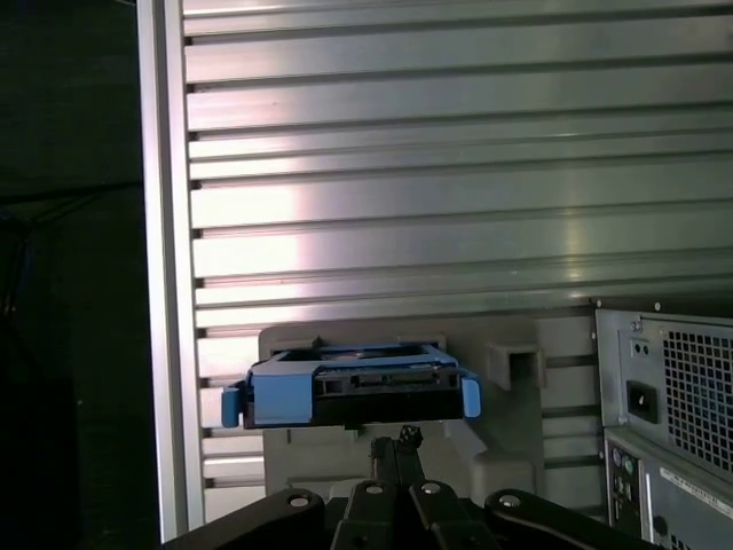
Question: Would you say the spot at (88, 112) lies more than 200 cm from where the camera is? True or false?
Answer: false

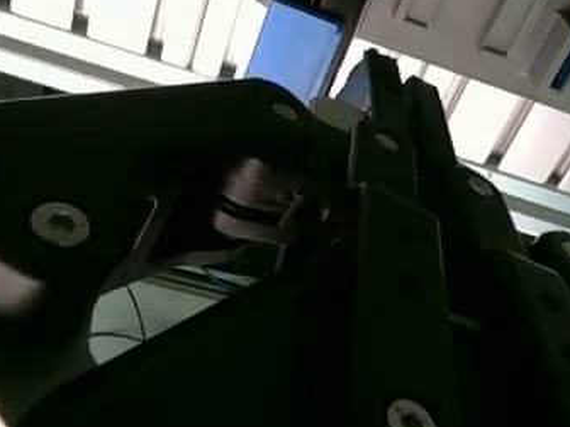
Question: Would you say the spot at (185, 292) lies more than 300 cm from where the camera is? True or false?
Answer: false

